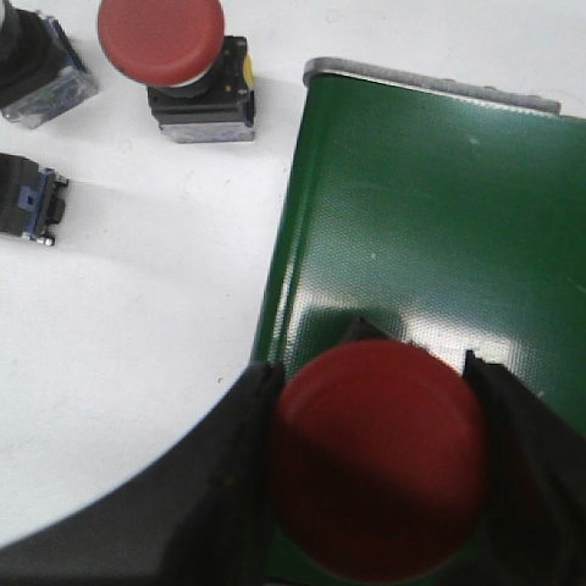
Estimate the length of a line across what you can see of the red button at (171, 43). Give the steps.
True size ≈ 3.5 cm
Edges: (101, 43), (221, 43)
Size in the image = 221 - 101 = 120 px
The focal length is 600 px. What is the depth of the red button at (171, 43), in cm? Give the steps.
Distance from the camera = focal length · true size / size in the image = 600 · 3.5 / 120 = 17.5 cm
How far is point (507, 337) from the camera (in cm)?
18.2
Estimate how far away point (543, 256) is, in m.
0.184
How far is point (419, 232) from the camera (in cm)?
18.4
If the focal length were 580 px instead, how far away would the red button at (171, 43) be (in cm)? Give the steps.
Distance from the camera = focal length · true size / size in the image = 580 · 3.5 / 120 = 16.9 cm
